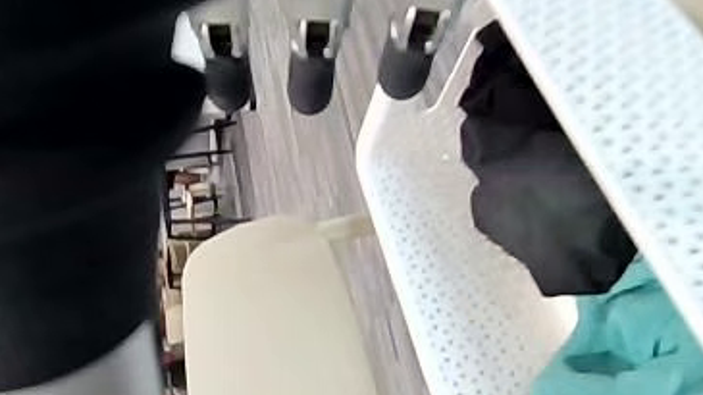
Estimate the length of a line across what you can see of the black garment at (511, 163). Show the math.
True span ≈ 17.2 cm
Edges: (467, 91), (591, 293)
Span in the image = √((591 - 467)² + (293 - 91)²) = 237 px
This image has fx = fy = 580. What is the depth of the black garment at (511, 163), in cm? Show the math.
Depth = focal length · true span / span in the image = 580 · 17.2 / 237 = 42.1 cm
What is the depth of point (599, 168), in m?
0.26
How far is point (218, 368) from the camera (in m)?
0.62
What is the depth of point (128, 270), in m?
0.08
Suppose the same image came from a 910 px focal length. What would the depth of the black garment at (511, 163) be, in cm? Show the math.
Depth = focal length · true span / span in the image = 910 · 17.2 / 237 = 66.0 cm
